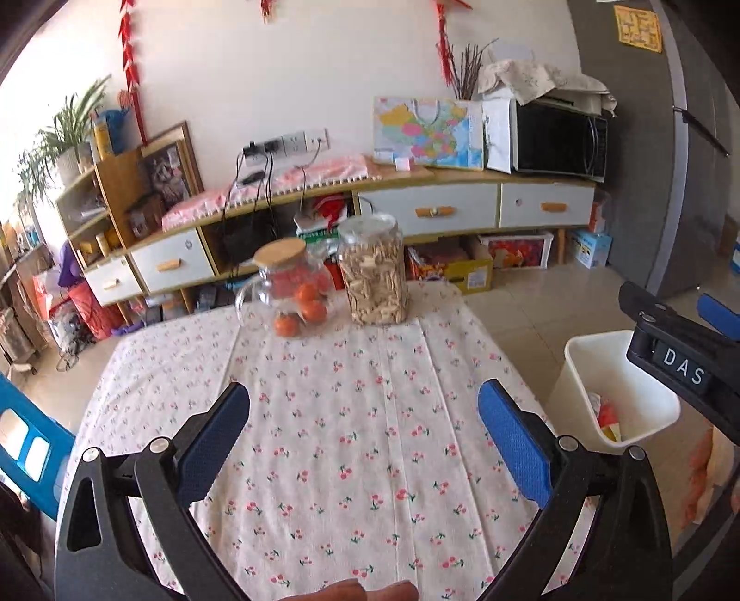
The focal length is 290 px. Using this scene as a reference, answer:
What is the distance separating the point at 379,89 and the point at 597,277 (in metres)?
1.198

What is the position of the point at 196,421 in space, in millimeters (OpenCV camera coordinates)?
(-54, 38, 75)

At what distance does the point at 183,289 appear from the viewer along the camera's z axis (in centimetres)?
99.9

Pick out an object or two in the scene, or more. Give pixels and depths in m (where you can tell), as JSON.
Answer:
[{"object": "cherry-print tablecloth", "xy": [370, 352], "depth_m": 0.395}, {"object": "bin", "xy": [601, 365], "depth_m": 0.423}, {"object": "blue chair", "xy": [28, 449]}]

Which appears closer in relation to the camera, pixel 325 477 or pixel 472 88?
pixel 325 477

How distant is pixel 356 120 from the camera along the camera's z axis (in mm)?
927

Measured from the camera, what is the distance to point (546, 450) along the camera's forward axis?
0.062 m

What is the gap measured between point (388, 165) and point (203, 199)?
0.703 m

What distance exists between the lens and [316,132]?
37.23 inches

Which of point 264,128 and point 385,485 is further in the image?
point 264,128

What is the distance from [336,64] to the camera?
78.2cm

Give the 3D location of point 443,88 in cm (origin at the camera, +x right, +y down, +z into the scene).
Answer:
(30.2, -83.8, 82.9)

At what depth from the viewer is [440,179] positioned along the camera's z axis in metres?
0.823

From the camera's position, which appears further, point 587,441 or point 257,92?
point 257,92

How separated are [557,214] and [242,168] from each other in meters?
1.267

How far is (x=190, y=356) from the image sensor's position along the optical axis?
1.396ft

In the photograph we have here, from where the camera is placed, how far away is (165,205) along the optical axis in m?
1.007

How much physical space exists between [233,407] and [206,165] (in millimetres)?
1247
